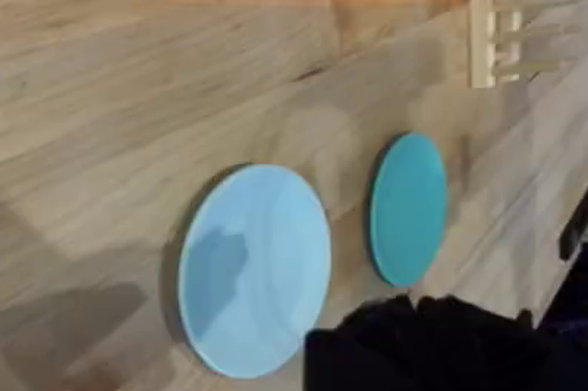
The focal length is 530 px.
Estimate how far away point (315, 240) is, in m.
0.32
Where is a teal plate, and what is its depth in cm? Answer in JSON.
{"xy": [409, 208], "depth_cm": 40.6}
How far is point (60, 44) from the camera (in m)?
0.20
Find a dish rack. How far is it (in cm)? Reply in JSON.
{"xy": [505, 49], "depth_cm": 50.2}
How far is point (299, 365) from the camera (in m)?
0.34
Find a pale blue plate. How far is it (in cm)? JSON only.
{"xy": [255, 267], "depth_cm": 28.6}
